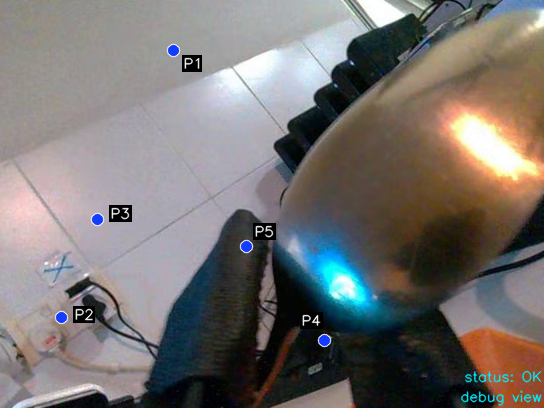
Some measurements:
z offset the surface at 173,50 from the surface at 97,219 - 0.183 metres
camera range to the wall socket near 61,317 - 0.624 metres
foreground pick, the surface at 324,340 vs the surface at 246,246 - the surface at 246,246
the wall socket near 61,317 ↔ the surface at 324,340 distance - 0.477 metres
